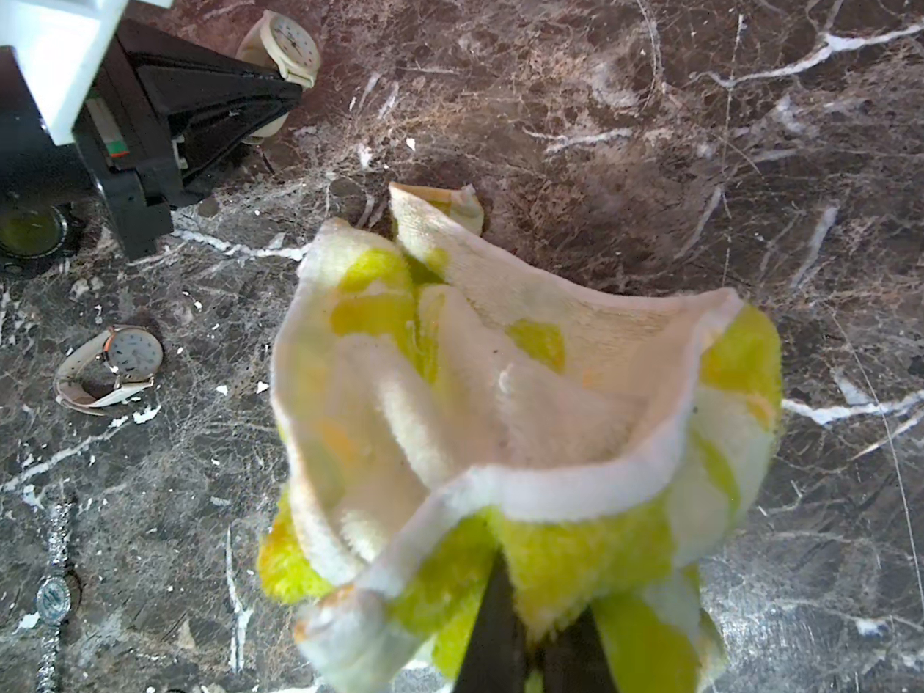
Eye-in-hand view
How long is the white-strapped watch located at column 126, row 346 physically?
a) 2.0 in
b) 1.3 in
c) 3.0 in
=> c
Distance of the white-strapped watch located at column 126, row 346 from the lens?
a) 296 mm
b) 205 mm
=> a
